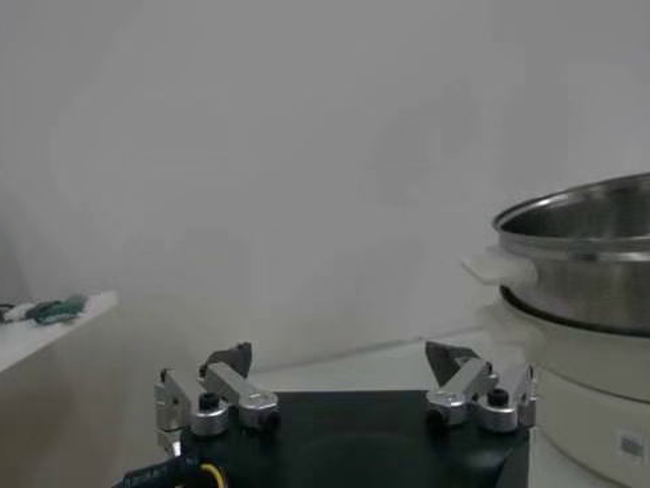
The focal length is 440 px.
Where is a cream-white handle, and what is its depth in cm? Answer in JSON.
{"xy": [496, 268], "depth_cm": 39.2}
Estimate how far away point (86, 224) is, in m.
0.748
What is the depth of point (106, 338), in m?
0.790
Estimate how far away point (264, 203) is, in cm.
72.0
